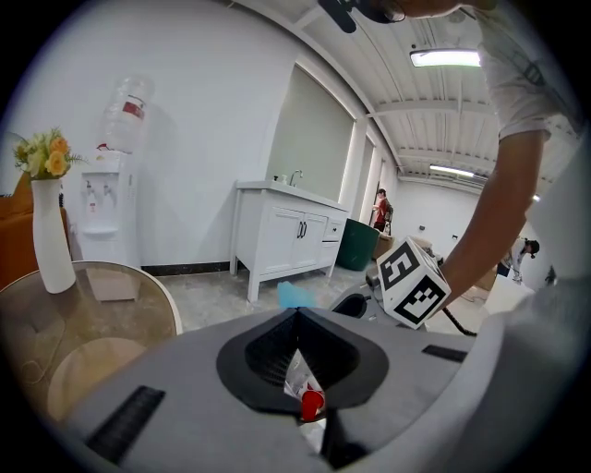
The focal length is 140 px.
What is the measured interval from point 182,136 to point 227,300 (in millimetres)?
1219

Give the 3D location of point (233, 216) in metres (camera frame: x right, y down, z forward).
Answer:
(-0.535, -0.179, 1.134)

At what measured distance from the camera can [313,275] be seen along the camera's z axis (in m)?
1.50

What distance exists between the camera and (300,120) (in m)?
1.36

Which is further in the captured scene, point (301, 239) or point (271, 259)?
point (301, 239)

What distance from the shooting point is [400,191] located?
403.9cm

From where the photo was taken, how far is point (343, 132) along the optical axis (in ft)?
6.25

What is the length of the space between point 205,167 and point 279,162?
2.449 ft

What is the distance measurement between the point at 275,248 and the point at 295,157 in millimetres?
1143

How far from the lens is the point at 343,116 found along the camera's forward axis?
5.915ft

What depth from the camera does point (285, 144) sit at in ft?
4.41

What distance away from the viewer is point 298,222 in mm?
990

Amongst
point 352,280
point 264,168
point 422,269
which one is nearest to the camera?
point 422,269

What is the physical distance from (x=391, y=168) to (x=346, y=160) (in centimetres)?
255.4

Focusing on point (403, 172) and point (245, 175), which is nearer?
point (245, 175)

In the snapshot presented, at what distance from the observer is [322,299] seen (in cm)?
111.2

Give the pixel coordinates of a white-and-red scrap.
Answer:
(304, 393)

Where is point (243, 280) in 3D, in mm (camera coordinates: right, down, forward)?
(-453, 373, 1144)
